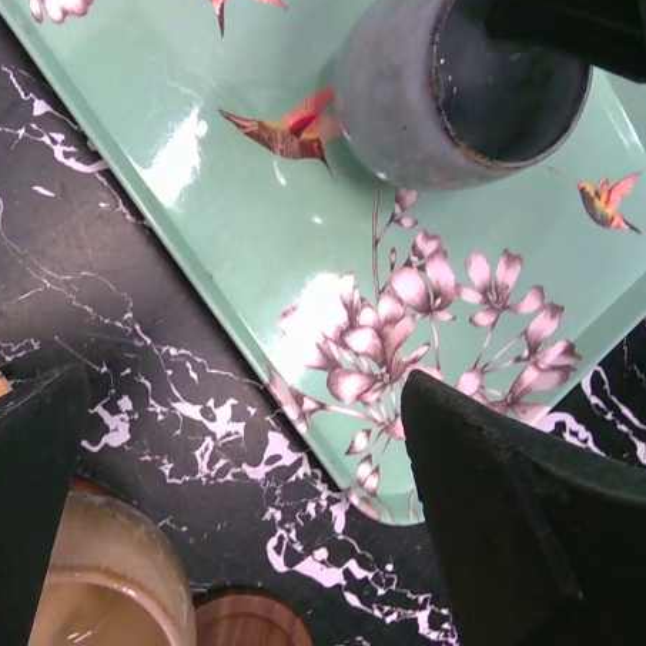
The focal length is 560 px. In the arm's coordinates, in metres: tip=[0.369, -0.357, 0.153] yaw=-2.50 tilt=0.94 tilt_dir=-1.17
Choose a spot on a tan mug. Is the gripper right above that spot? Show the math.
Tan mug: pixel (117, 585)
Spot straight below the gripper: (162, 354)
Error right in the image ≈ -0.029 m
Error up in the image ≈ -0.069 m
Image right, in the arm's axes = (cos(yaw), sin(yaw)) = (cos(-2.50), sin(-2.50)) = (-0.801, -0.598)
Image up, in the arm's axes = (-sin(yaw), cos(yaw)) = (0.598, -0.801)
Move = error right · image right + error up · image up = -0.029 · (-0.801, -0.598) + (-0.069) · (0.598, -0.801) = (-0.018, 0.073) m
New position = tip + move = (0.369, -0.357) + (-0.018, 0.073) = (0.351, -0.284) m
Distance to move = √((-0.018)² + 0.073²) = 0.075 m
Lined up (within 0.02 m)? 0.075 ≥ 0.02, so no
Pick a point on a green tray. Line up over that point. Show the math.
Green tray: pixel (281, 231)
Spot straight below the gripper: (162, 354)
Error right in the image ≈ 0.059 m
Error up in the image ≈ 0.062 m
Image right, in the arm's axes = (cos(yaw), sin(yaw)) = (cos(-2.50), sin(-2.50)) = (-0.801, -0.598)
Image up, in the arm's axes = (-sin(yaw), cos(yaw)) = (0.598, -0.801)
Move = error right · image right + error up · image up = 0.059 · (-0.801, -0.598) + 0.062 · (0.598, -0.801) = (-0.010, -0.085) m
New position = tip + move = (0.369, -0.357) + (-0.010, -0.085) = (0.359, -0.442) m
Distance to move = √((-0.010)² + (-0.085)²) = 0.086 m
Lined up already (within 0.02 m)? 0.086 ≥ 0.02, so no
